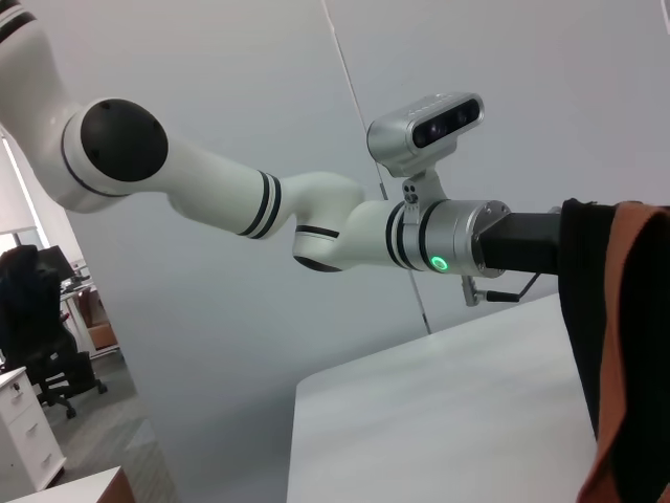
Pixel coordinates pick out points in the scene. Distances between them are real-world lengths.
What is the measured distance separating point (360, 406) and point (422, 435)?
0.128 meters

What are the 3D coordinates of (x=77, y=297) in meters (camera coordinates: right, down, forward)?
(-2.240, 0.374, 5.411)

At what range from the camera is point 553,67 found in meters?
0.833

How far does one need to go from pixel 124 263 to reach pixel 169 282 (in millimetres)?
64

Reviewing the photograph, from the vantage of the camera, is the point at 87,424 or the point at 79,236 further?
the point at 87,424

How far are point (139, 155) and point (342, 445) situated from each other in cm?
34.0

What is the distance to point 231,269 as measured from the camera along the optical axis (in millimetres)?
857

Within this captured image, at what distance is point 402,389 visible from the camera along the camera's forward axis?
715mm

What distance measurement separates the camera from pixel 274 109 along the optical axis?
829 mm

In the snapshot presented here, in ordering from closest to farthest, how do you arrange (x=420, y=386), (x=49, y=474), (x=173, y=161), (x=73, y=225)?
(x=173, y=161)
(x=420, y=386)
(x=73, y=225)
(x=49, y=474)

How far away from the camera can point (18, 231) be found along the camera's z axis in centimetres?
511.7

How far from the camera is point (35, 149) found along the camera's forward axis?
44.8 centimetres

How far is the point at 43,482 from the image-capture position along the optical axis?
2807 mm

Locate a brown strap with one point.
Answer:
[615, 356]

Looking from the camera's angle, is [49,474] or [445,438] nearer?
[445,438]

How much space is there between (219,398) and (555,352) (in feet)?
1.487

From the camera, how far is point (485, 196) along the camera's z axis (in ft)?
2.797

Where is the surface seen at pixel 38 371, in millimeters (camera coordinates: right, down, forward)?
(-1952, 760, 4108)
